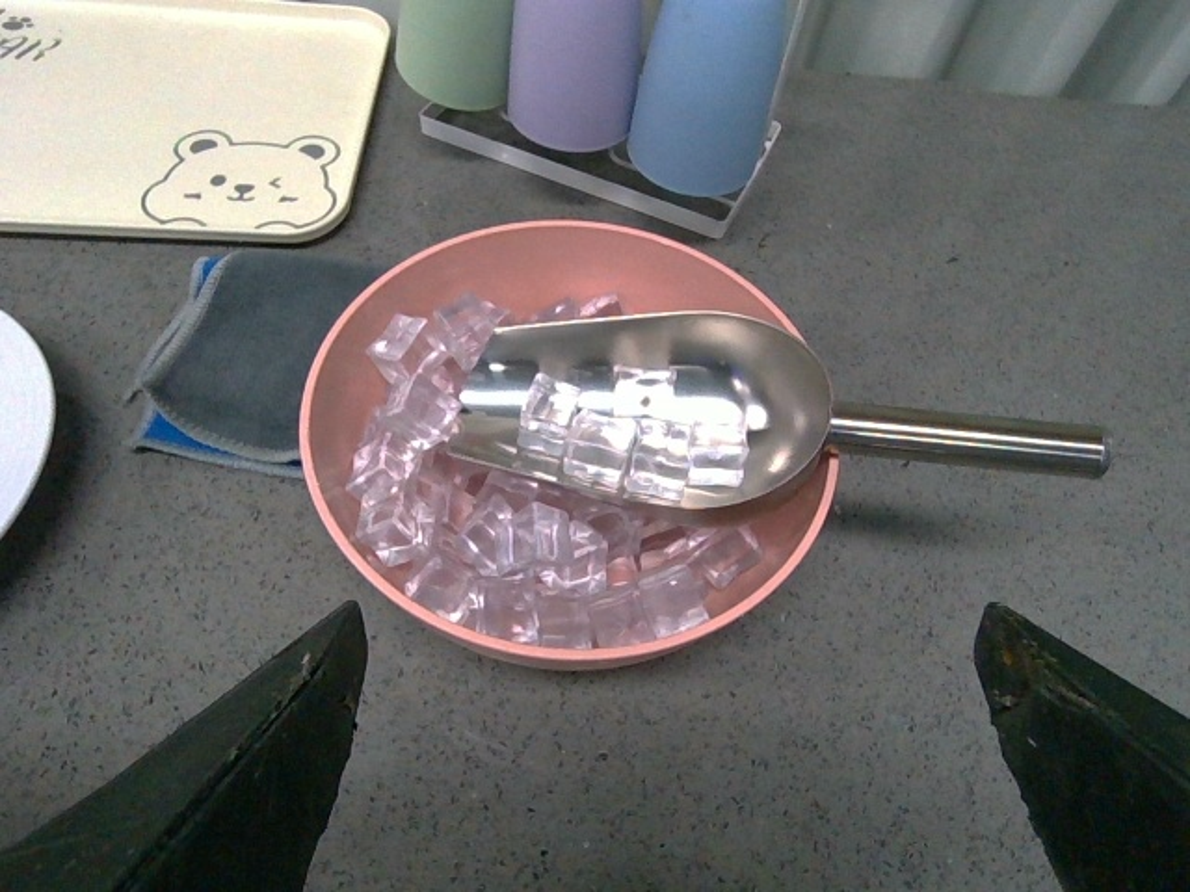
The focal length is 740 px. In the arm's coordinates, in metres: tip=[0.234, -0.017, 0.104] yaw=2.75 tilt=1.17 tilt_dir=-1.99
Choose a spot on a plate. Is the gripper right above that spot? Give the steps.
Plate: at (26, 385)
Spot straight below the gripper: (578, 865)
Offset right in the image ≈ -0.256 m
Offset up in the image ≈ 0.180 m
Image right, in the arm's axes = (cos(yaw), sin(yaw)) = (cos(2.75), sin(2.75)) = (-0.924, 0.382)
Image up, in the arm's axes = (-sin(yaw), cos(yaw)) = (-0.382, -0.924)
Move = offset right * image right + offset up * image up = -0.256 * (-0.924, 0.382) + 0.180 * (-0.382, -0.924) = (0.168, -0.264) m
Target = tip + move = (0.234, -0.017) + (0.168, -0.264) = (0.402, -0.281) m
Distance to move = sqrt(0.168^2 + (-0.264)^2) = 0.313 m
Lined up (within 0.02 m)? 0.313 >= 0.02, so no
